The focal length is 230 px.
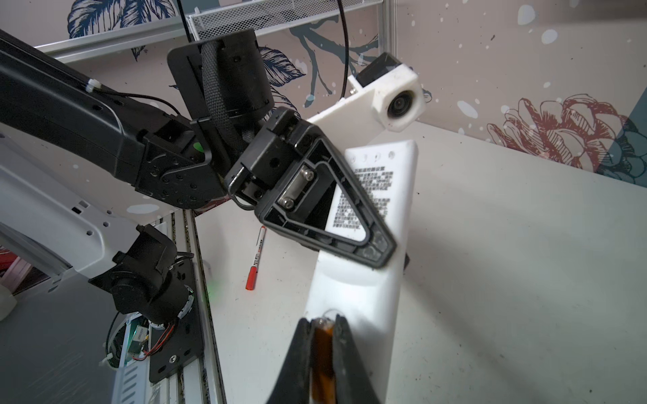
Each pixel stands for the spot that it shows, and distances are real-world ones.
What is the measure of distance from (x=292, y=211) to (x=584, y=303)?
1.264 feet

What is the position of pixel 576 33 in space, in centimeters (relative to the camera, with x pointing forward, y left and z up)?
(40.7, -45.6, 27.8)

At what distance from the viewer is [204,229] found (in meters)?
0.54

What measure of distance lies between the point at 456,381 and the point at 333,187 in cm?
26.1

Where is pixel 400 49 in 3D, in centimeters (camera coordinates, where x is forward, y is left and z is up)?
(71.6, -24.5, 43.9)

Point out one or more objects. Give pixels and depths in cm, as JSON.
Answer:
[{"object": "battery", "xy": [321, 354], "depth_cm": 8.4}]

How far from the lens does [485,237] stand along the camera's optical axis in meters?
0.38

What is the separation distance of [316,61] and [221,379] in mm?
702

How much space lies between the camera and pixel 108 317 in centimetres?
40.7

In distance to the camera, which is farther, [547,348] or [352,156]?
[547,348]

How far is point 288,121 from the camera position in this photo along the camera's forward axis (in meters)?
0.15

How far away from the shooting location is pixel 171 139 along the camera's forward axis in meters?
0.21

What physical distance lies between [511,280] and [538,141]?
0.38 meters

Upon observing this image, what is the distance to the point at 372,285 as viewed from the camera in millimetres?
110

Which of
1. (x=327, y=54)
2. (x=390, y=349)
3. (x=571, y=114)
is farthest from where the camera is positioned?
(x=327, y=54)

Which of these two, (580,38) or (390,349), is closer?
(390,349)

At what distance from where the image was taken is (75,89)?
0.18 metres

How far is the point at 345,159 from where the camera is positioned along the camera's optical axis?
15.5cm
